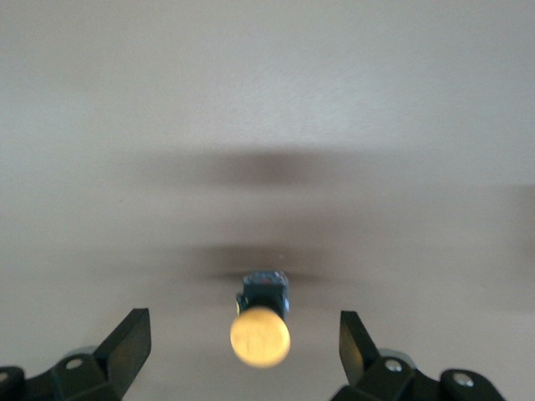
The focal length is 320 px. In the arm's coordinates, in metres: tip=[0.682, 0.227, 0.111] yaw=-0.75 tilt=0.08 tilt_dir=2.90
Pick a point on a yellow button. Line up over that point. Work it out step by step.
Yellow button: at (261, 336)
Where the gripper would land: (264, 251)
Gap right in the picture ≈ 0.003 m
Gap up in the picture ≈ -0.034 m
Picture right, in the arm's axes = (cos(yaw), sin(yaw)) = (cos(-0.75), sin(-0.75)) = (0.732, -0.682)
Picture up, in the arm's axes = (-sin(yaw), cos(yaw)) = (0.682, 0.732)
Move = gap right · picture right + gap up · picture up = 0.003 · (0.732, -0.682) + (-0.034) · (0.682, 0.732) = (-0.021, -0.027) m
Goal = tip + move = (0.682, 0.227) + (-0.021, -0.027) = (0.661, 0.200) m
Distance to move = √((-0.021)² + (-0.027)²) = 0.034 m
Lined up before the move (within 0.02 m)? 0.034 ≥ 0.02, so no
